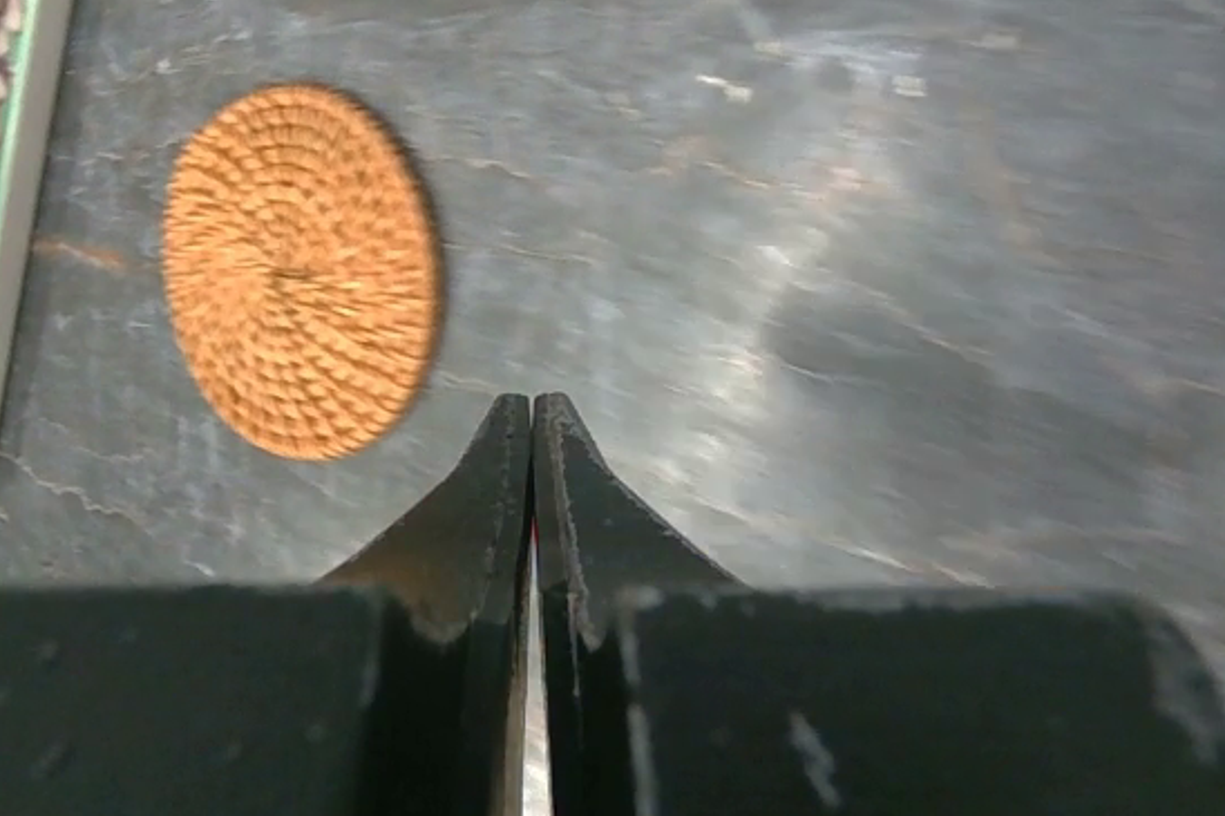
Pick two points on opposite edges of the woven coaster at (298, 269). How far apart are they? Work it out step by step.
True size ~ 9.7 cm
Edge pixels: (302, 83), (302, 459)
Size in pixels = 459 - 83 = 376 px
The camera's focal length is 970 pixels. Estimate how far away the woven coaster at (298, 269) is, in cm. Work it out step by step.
Depth = focal length * true size / size in pixels = 970 * 9.7 / 376 = 25.0 cm
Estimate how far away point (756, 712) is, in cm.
3.1
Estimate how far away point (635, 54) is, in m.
0.195
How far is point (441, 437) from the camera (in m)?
0.234
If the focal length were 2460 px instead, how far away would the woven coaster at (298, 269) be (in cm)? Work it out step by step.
Depth = focal length * true size / size in pixels = 2460 * 9.7 / 376 = 63.5 cm
